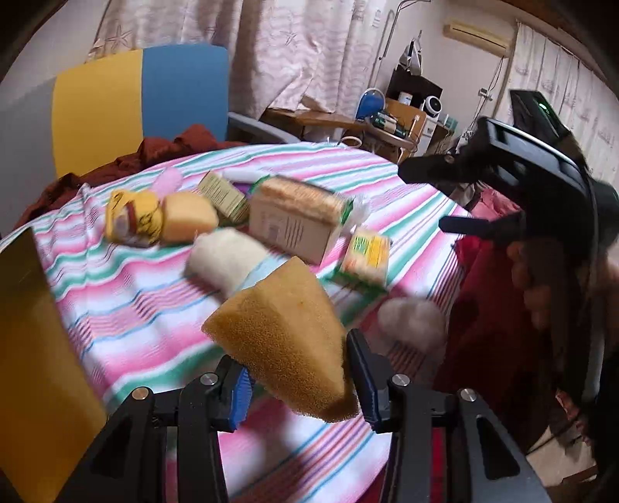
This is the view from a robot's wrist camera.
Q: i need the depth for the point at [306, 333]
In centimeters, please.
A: 9
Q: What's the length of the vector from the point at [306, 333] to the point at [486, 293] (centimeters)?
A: 18
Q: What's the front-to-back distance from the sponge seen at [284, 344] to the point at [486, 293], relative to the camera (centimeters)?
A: 8
